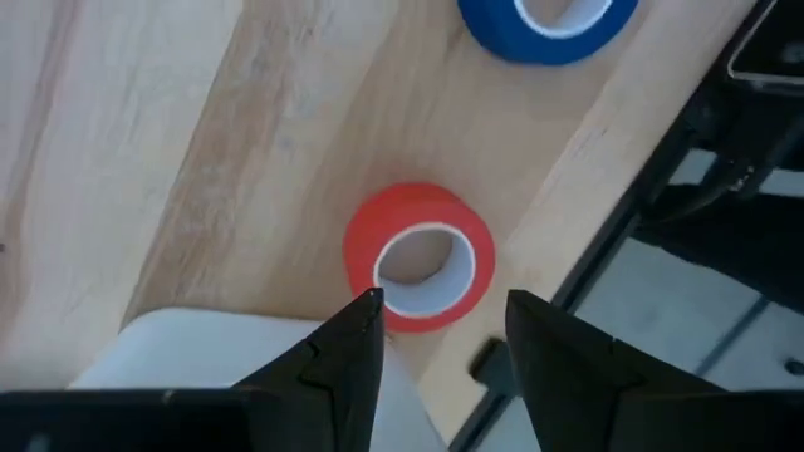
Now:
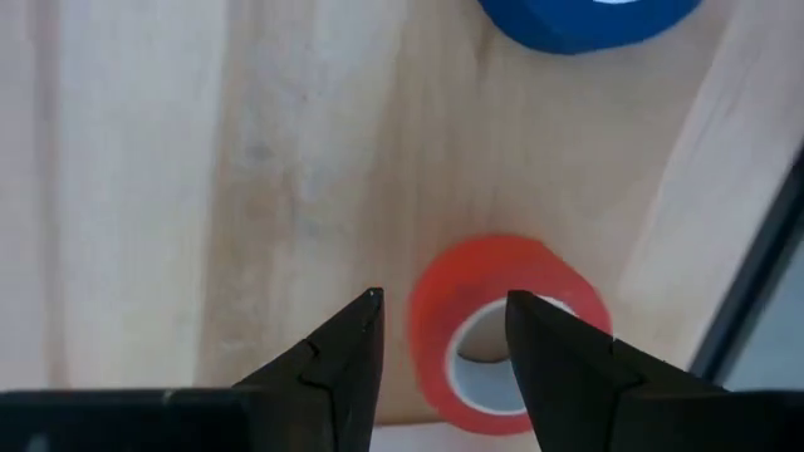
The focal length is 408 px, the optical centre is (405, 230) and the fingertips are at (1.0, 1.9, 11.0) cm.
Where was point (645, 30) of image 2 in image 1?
[560, 59]
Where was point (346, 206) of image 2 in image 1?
[320, 130]
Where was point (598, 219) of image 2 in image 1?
[500, 190]
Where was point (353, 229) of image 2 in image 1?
[322, 151]
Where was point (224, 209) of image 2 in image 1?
[219, 105]
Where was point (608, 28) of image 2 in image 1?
[538, 50]
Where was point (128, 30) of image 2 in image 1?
out of view
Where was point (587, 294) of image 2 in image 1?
[487, 243]
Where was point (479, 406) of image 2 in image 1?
[399, 311]
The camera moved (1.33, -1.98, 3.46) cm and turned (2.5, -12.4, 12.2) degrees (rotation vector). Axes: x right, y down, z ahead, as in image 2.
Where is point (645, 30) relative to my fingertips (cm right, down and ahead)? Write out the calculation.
In image 1: (560, 59)
Lens distortion: small
Without the rotation = (560, 59) rotated by (-2.5, 12.4, -12.2) degrees = (623, 22)
Disparity in x = 623 - 645 = -22 px
Pixels from centre = 623 - 405 = 218 px
Depth = (focal length · move right - pixels from centre · move ahead) / disparity = (408 · 1.33 - 218 · 3.46) / (-22) = (542.64 - 754.28) / (-22) = -211.64 / (-22) = 9.6 cm
Right of the camera = (x - centre x) · depth / focal length = (645 - 405) · 9.6 / 408 = 5.6 cm
Down from the camera = (y - centre y) · depth / focal length = (30 - 230) · 9.6 / 408 = -4.7 cm
From the fingertips = (right, down, depth) - fingertips = (5.6, -4.7, 9.6) - (1.0, 1.9, 11.0) = (4.6, -6.6, -1.4) cm
Between the fingers? no
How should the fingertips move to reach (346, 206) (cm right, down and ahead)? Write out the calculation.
In image 1: (320, 130)
Lens distortion: small
Without the rotation = (320, 130) rotated by (-2.5, 12.4, -12.2) degrees = (393, 161)
Disparity in x = 393 - 346 = 47 px
Pixels from centre = 393 - 405 = -12 px
Depth = (focal length · move right - pixels from centre · move ahead) / disparity = (408 · 1.33 - (-12) · 3.46) / 47 = (542.64 - (-41.52)) / 47 = 584.16 / 47 = 12.4 cm
Right of the camera = (x - centre x) · depth / focal length = (346 - 405) · 12.4 / 408 = -1.8 cm
Down from the camera = (y - centre y) · depth / focal length = (206 - 230) · 12.4 / 408 = -0.7 cm
From the fingertips = (right, down, depth) - fingertips = (-1.8, -0.7, 12.4) - (1.0, 1.9, 11.0) = (-2.8, -2.6, 1.4) cm
Between the fingers? no
